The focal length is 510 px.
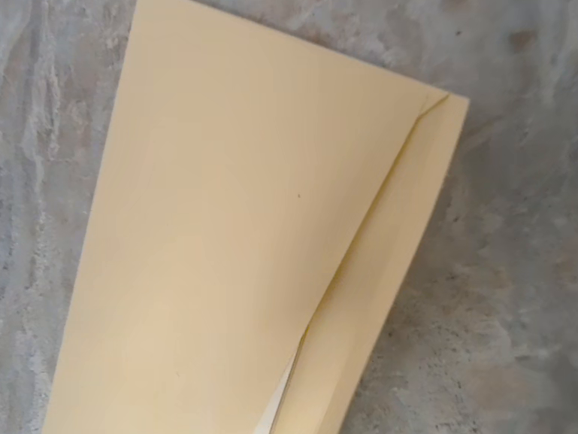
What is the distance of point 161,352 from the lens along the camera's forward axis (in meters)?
0.17

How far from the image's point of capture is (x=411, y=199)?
124mm

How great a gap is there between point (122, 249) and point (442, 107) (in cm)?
12.0

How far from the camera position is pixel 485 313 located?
11.4cm

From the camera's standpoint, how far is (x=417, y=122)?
0.406 ft

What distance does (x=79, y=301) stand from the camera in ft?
0.65

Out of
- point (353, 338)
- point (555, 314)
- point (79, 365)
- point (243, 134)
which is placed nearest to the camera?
point (555, 314)

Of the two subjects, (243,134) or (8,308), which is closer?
(243,134)

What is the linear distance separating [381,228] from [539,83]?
4.7 cm

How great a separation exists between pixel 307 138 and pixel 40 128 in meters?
0.13

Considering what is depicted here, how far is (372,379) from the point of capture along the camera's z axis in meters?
0.13

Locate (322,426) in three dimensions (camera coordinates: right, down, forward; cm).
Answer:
(1.0, 5.5, 13.7)

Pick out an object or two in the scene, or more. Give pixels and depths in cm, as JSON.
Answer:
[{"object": "yellow-tan envelope", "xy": [218, 265], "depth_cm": 15.9}]

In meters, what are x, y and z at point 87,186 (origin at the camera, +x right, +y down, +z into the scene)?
(-0.074, -0.009, 0.195)

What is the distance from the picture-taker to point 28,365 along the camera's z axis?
219mm

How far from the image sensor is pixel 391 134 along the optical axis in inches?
5.01

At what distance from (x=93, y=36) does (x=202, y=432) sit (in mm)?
136

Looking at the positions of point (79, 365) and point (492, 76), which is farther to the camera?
point (79, 365)
